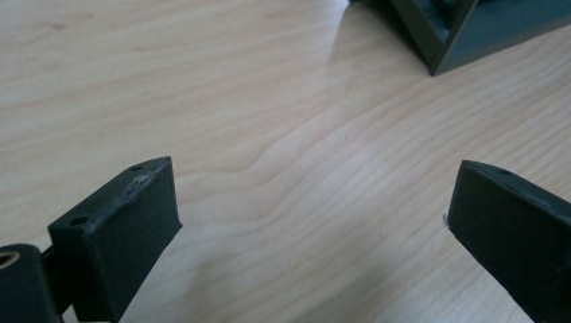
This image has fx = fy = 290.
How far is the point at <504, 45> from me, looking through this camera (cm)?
19.4 centimetres

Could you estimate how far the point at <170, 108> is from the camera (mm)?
154 millimetres

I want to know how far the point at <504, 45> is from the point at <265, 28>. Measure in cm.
16.1 centimetres

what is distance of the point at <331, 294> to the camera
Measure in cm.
10.7 centimetres

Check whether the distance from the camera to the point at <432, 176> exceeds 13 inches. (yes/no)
No

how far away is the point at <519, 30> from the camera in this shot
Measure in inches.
7.4 inches

